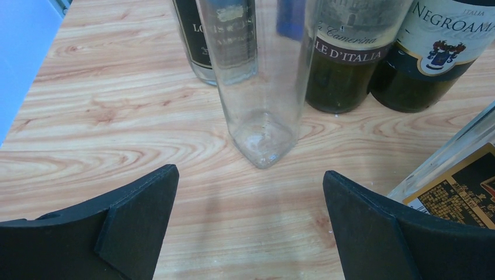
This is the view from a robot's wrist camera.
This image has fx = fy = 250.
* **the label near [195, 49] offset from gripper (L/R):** 5.8 centimeters to the left
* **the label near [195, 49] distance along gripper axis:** 14.6 centimeters
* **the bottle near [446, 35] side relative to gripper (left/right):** Right
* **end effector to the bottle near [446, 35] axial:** 9.9 centimeters
